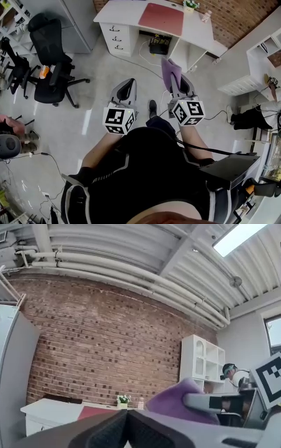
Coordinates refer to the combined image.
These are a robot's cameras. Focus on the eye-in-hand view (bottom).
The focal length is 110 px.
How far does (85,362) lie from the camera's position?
3.854 feet

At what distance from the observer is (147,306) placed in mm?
1861

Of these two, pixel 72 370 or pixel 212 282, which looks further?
pixel 212 282

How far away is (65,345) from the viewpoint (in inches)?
45.01

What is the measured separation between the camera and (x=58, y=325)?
1181 millimetres

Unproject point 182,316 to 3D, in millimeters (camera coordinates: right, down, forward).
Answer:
(841, -398, 2148)

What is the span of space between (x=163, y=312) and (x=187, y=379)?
6.178ft

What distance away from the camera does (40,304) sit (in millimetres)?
1157

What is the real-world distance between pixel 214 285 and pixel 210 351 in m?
1.363

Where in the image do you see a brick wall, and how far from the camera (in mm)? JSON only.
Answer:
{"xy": [100, 350], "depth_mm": 1303}

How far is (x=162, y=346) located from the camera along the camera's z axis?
67.40 inches

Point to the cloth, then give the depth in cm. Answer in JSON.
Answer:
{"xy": [183, 400], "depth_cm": 17.2}

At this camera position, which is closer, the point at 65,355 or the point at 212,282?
the point at 65,355

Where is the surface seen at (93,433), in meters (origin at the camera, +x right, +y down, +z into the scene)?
(-0.029, 0.062, 0.045)

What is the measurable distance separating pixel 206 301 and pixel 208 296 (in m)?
0.136

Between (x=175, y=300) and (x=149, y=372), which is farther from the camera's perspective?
(x=175, y=300)

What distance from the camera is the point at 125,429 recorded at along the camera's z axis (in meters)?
0.079

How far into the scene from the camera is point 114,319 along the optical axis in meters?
1.529

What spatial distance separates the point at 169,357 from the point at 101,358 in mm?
1072
